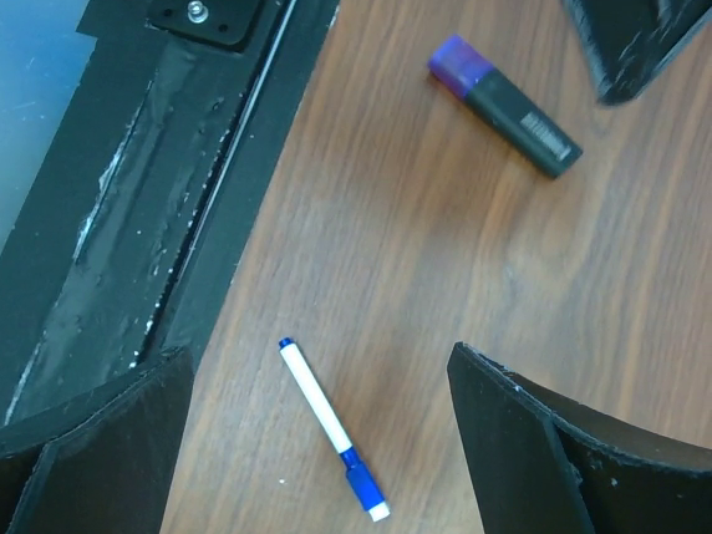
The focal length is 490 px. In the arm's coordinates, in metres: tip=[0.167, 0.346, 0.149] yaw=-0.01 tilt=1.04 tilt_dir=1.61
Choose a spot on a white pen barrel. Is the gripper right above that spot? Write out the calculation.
White pen barrel: pixel (290, 352)
Going straight down, the gripper lands at: (339, 367)
Offset right in the picture ≈ -0.028 m
Offset up in the picture ≈ 0.008 m
Picture right, in the arm's axes = (cos(yaw), sin(yaw)) = (cos(-0.01), sin(-0.01)) = (1.000, -0.010)
Picture up, in the arm's axes = (-sin(yaw), cos(yaw)) = (0.010, 1.000)
Move = offset right * picture right + offset up * picture up = -0.028 * (1.000, -0.010) + 0.008 * (0.010, 1.000) = (-0.028, 0.008) m
New position = tip + move = (0.167, 0.346) + (-0.028, 0.008) = (0.139, 0.354) m
Length of the move = sqrt((-0.028)^2 + 0.008^2) = 0.029 m
Lined up (within 0.02 m)? 0.029 >= 0.02, so no
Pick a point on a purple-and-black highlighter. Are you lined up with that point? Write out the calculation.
Purple-and-black highlighter: pixel (458, 65)
Going straight down, the gripper lands at: (339, 367)
Offset right in the picture ≈ 0.072 m
Offset up in the picture ≈ 0.177 m
Picture right, in the arm's axes = (cos(yaw), sin(yaw)) = (cos(-0.01), sin(-0.01)) = (1.000, -0.010)
Picture up, in the arm's axes = (-sin(yaw), cos(yaw)) = (0.010, 1.000)
Move = offset right * picture right + offset up * picture up = 0.072 * (1.000, -0.010) + 0.177 * (0.010, 1.000) = (0.074, 0.176) m
New position = tip + move = (0.167, 0.346) + (0.074, 0.176) = (0.241, 0.522) m
Length of the move = sqrt(0.074^2 + 0.176^2) = 0.191 m
Lined up (within 0.02 m)? 0.191 >= 0.02, so no
